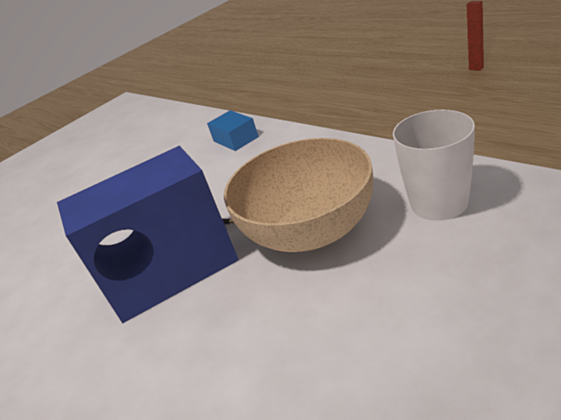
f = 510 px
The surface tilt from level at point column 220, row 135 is 90°.
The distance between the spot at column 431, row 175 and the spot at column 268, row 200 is 190mm.
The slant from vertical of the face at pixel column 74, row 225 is 90°.
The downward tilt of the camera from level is 35°.
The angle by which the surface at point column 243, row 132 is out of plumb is 0°.
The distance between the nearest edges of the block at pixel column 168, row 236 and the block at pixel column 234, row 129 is 182mm.
